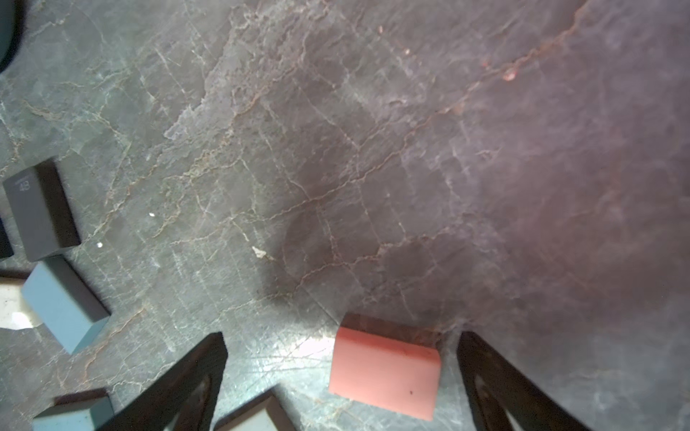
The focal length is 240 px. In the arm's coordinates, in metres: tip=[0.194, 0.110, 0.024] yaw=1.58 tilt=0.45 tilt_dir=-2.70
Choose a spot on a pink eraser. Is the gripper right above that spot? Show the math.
Pink eraser: pixel (384, 371)
Where the gripper would land: (346, 333)
Gap right in the picture: about 0.017 m
Gap up in the picture: about -0.013 m
Picture right, in the arm's axes = (cos(yaw), sin(yaw)) = (cos(1.58), sin(1.58)) = (-0.009, 1.000)
Picture up, in the arm's axes = (-sin(yaw), cos(yaw)) = (-1.000, -0.009)
Move = gap right * picture right + gap up * picture up = 0.017 * (-0.009, 1.000) + (-0.013) * (-1.000, -0.009) = (0.013, 0.017) m
New position = tip + move = (0.194, 0.110) + (0.013, 0.017) = (0.207, 0.127) m
Length of the move = sqrt(0.013^2 + 0.017^2) = 0.021 m
Lined up (within 0.02 m)? 0.021 >= 0.02, so no
